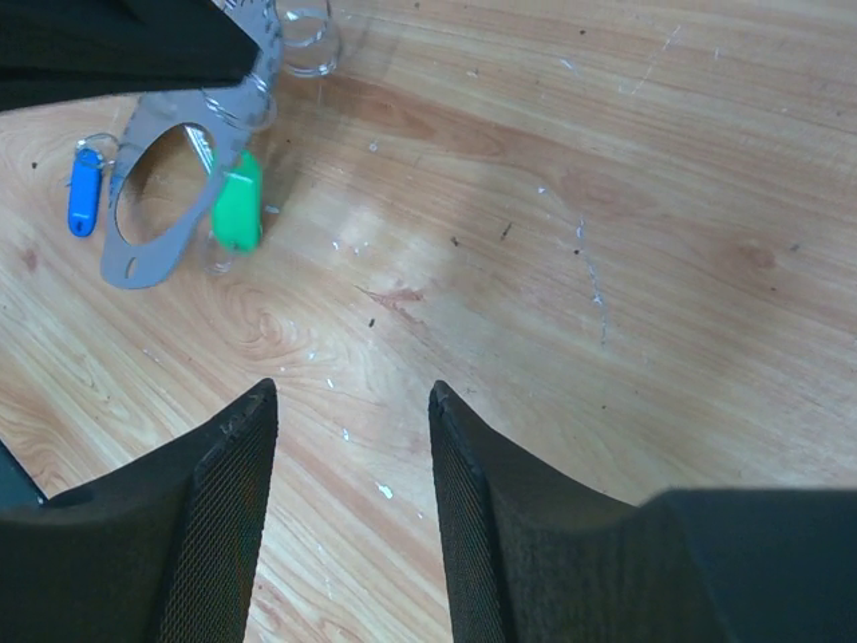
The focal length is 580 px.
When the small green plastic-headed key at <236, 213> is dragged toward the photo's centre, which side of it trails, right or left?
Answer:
left
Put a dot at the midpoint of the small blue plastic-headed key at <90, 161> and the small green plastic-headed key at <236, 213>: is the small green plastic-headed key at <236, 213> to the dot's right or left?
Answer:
right
